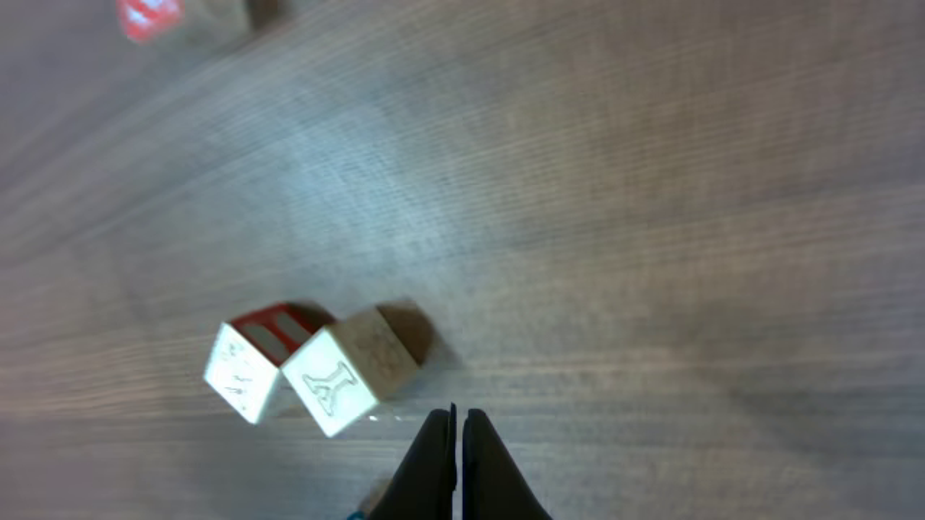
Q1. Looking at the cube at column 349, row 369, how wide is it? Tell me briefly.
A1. The real width of the cube at column 349, row 369 is roughly 0.039 metres.

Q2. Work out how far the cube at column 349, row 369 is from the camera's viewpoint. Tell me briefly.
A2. From the viewpoint of this photo, the cube at column 349, row 369 is 0.154 metres away.

